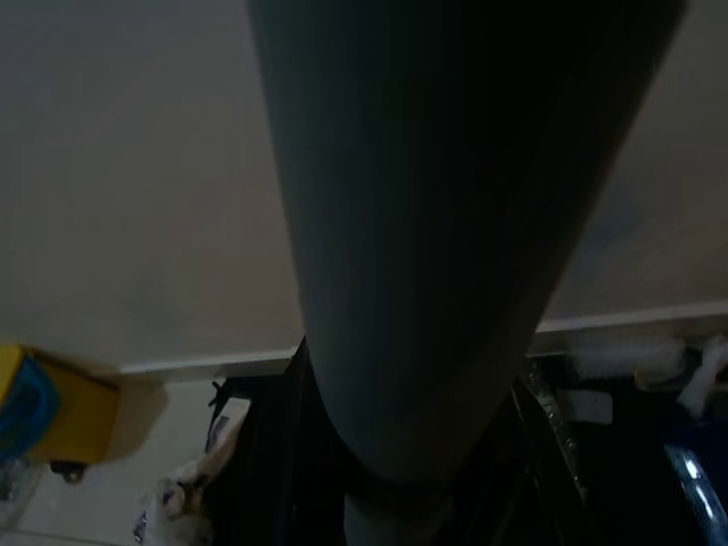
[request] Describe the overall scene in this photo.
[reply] A thick, dark grey pole-like object fills the middle of a dimly lit view, narrowing toward the bottom. Behind it is a plain pale wall meeting a light floor, with a yellow and blue item on the left and assorted dark, clear and white items along the bottom.
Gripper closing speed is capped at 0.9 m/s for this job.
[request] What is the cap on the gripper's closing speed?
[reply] 0.9 m/s
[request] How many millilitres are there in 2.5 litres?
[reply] There are 2,500 millilitres in 2.5 litres.
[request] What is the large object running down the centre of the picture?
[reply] A thick grey pole or tube
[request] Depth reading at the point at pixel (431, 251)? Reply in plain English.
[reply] The picture puts the point at pixel (431, 251) at a depth of 2 in.
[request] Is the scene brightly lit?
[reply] No, it is dim.
